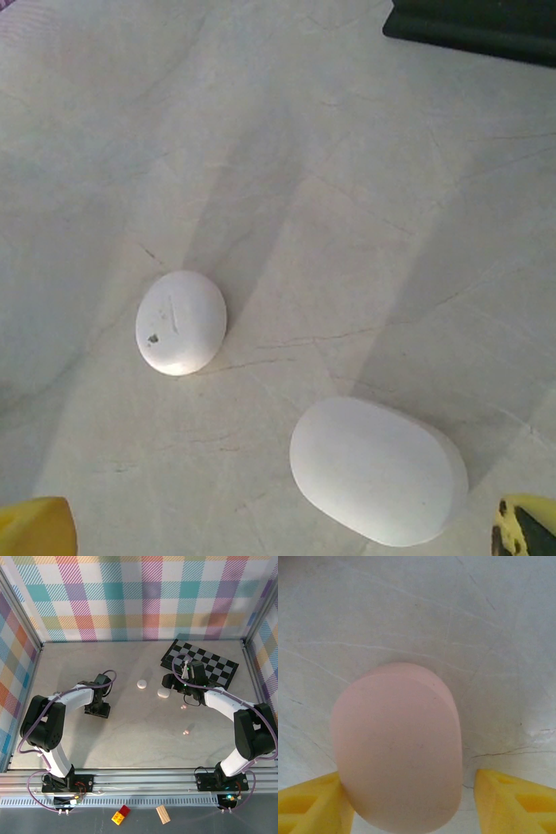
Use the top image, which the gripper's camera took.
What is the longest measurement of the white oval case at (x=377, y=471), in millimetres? 60
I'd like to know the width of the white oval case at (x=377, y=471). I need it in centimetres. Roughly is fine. 4
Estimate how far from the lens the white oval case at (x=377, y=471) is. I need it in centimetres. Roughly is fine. 17
